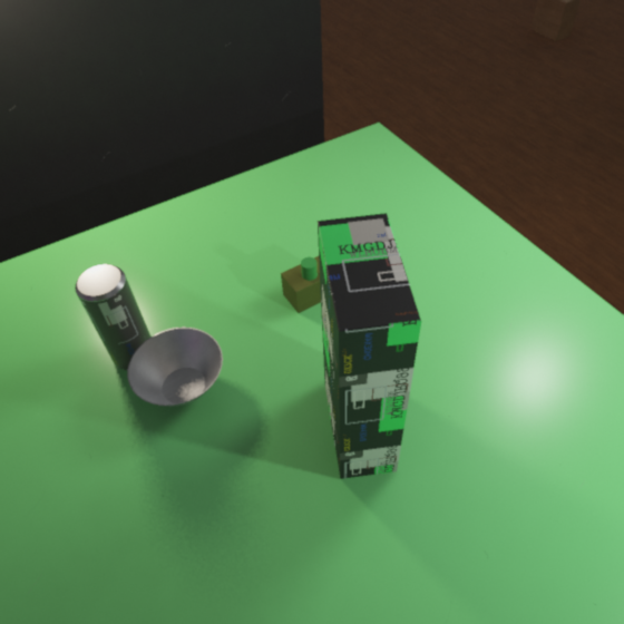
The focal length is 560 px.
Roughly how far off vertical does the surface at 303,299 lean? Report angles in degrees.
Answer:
0
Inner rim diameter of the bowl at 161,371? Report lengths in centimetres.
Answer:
10.3
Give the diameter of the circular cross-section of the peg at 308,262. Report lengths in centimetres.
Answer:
2.0
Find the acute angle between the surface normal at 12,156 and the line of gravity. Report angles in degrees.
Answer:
90
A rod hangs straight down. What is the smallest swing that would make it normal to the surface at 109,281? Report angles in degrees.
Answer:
0
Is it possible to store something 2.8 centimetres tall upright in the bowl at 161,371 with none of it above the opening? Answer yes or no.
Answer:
yes
